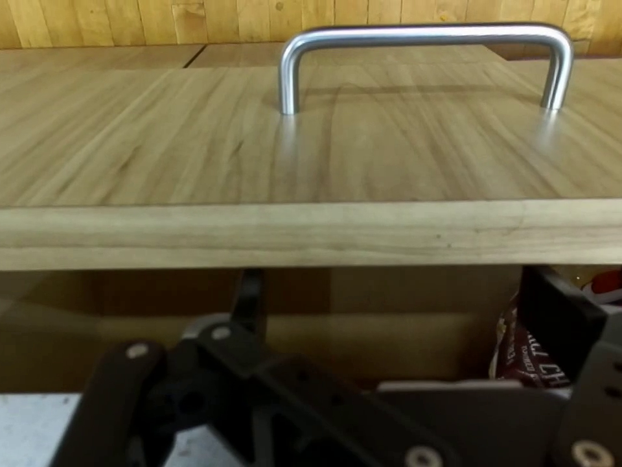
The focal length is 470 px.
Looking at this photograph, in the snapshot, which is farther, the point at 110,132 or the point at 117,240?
the point at 110,132

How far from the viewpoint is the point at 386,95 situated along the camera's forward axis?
0.199 metres

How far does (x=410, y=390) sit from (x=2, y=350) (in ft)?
0.585

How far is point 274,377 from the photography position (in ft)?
0.298

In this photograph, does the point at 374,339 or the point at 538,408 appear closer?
the point at 538,408

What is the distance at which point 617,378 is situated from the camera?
0.087 m

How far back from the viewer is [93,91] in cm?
21.5

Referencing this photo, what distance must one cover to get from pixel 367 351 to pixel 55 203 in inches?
8.33

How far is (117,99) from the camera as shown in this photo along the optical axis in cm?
20.3

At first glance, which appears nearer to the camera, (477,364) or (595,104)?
(595,104)

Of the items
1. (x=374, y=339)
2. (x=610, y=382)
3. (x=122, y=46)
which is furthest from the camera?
(x=122, y=46)

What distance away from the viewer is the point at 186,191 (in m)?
0.130

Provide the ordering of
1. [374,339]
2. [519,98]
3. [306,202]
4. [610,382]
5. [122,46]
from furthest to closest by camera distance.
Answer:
[122,46], [374,339], [519,98], [306,202], [610,382]

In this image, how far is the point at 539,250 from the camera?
0.421 feet

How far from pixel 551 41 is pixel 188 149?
0.435ft

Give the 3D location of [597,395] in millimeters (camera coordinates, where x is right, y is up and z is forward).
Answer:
(49, -28, 82)

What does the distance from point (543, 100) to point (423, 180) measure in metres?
0.086

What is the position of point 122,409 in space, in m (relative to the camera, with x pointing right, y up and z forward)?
(-0.035, -0.032, 0.086)

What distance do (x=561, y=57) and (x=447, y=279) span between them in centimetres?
13.2

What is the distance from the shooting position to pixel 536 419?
0.085 metres

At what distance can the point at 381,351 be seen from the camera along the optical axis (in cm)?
29.2

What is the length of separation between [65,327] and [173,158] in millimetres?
143

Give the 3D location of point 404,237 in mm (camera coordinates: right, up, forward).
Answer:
(25, -1, 127)
